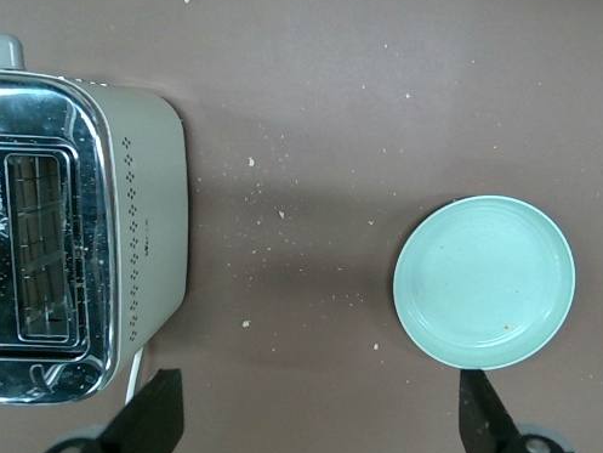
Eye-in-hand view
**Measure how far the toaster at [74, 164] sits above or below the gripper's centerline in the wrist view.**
Up: 2.9 inches

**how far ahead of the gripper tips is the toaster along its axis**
6.6 inches

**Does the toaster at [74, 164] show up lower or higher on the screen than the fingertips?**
Higher

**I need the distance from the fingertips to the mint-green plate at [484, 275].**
15.6 inches

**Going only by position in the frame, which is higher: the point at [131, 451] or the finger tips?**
The finger tips

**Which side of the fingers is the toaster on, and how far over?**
Left: 7.2 inches

